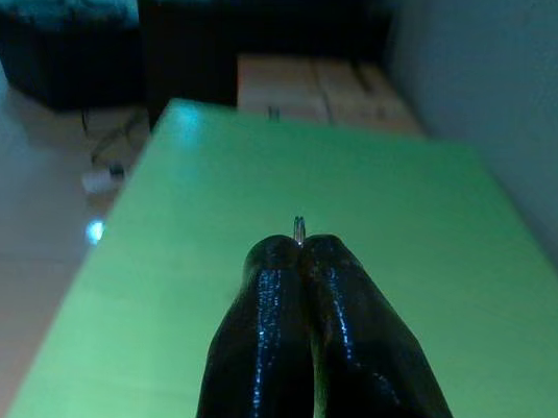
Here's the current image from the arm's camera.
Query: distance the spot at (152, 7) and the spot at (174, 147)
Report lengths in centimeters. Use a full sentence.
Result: The spot at (152, 7) and the spot at (174, 147) sit about 46.5 cm from each other.
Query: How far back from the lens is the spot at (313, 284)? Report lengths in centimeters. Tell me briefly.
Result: The depth of the spot at (313, 284) is 7.4 cm.
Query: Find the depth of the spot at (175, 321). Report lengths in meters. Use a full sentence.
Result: Along the camera's viewing axis, the spot at (175, 321) is 0.306 m out.
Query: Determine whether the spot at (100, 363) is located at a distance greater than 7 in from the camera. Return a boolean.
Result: True
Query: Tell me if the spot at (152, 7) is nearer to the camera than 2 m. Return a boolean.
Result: True
